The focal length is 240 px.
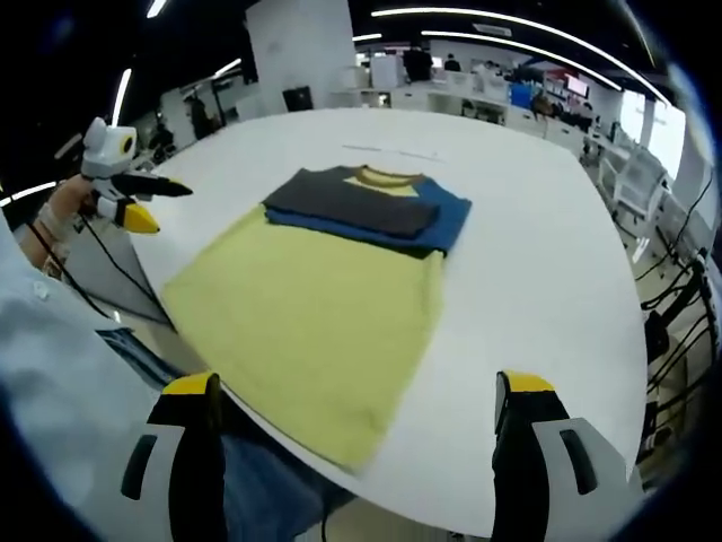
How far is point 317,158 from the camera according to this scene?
555 mm

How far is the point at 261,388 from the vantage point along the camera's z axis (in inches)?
7.51

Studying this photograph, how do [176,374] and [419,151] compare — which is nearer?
[176,374]

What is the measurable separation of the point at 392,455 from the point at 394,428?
2.4cm

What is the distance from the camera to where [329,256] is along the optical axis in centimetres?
30.1

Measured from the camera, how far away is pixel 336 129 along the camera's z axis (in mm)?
759

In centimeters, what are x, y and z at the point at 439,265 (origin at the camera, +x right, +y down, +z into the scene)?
(9.3, -0.7, 26.1)

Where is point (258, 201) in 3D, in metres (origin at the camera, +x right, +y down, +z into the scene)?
(-0.196, -0.140, 0.435)

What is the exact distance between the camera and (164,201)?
23.02 inches

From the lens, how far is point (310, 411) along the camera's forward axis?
17.5 cm

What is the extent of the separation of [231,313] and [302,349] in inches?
4.22

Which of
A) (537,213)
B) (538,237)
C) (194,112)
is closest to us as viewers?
(538,237)

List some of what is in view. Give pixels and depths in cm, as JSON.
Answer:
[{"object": "table", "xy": [542, 260], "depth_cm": 25.5}]

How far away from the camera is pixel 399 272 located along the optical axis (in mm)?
271

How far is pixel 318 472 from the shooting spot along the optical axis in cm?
13.8

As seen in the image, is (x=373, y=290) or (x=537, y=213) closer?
(x=373, y=290)

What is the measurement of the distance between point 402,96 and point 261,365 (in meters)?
2.540

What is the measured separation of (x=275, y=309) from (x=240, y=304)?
52 mm
